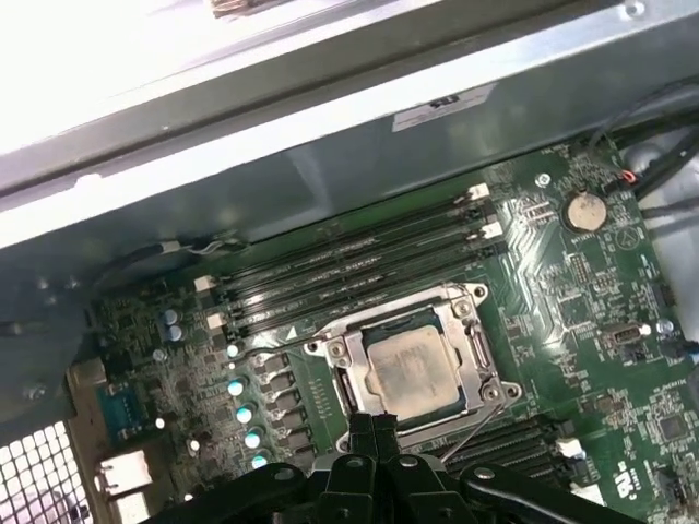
How far from the camera would you say the silver cpu cover at (481, 352) is, in metres? Answer in a sentence.
=> The camera is 0.225 metres from the silver cpu cover at (481, 352).
Quick sanity check: the thin metal lever rod at (461, 442) more than 0.4 metres out from the camera? (Y/N)
=> N
Is the spot at pixel (423, 492) in excess of 0.07 metres from the lens? (Y/N)
=> Y
delta depth the spot at pixel (377, 355) vs the spot at pixel (629, 33), in metres? Tell me briefly.
=> 0.138 metres.
From the silver cpu cover at (481, 352), how far is the thin metal lever rod at (461, 442), in metres? Tell me briefly.
=> Estimated: 0.050 metres.
